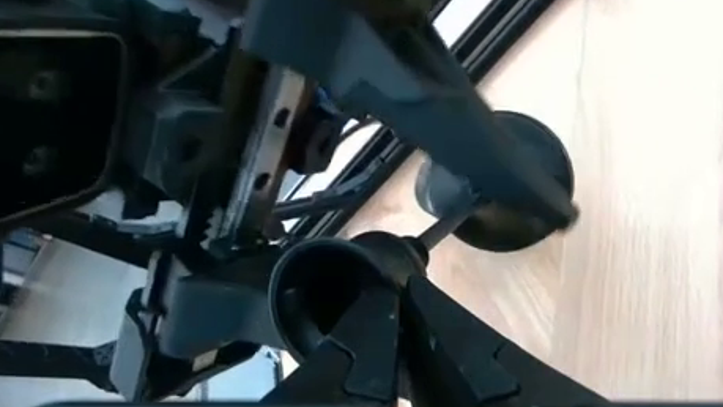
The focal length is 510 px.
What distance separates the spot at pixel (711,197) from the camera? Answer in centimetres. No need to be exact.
roughly 24 centimetres
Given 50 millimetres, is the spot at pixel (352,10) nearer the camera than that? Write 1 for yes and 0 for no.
0
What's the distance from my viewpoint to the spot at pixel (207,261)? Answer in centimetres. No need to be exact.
roughly 15 centimetres
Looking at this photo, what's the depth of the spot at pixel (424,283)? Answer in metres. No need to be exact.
roughly 0.10 metres
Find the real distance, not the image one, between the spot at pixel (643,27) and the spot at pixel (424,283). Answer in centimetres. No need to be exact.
roughly 29 centimetres
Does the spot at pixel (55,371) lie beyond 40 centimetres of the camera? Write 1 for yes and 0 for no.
1
